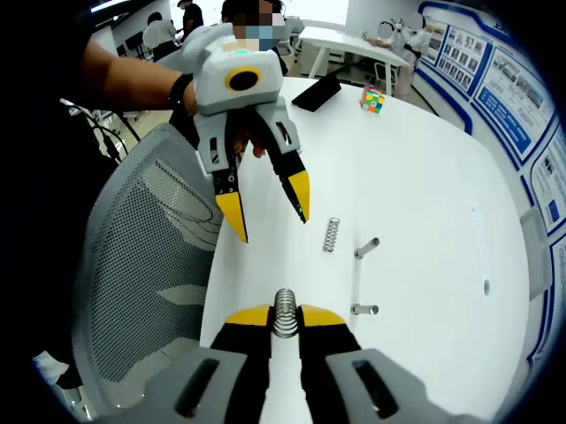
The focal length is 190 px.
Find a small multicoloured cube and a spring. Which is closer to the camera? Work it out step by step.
Small multicoloured cube: at (372, 102), depth ≈ 41.2 cm
Spring: at (331, 238), depth ≈ 26.9 cm
Compare the depths: 26.9 < 41.2
Closer: spring
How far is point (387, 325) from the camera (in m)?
0.213
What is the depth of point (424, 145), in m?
0.393
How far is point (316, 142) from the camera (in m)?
0.363
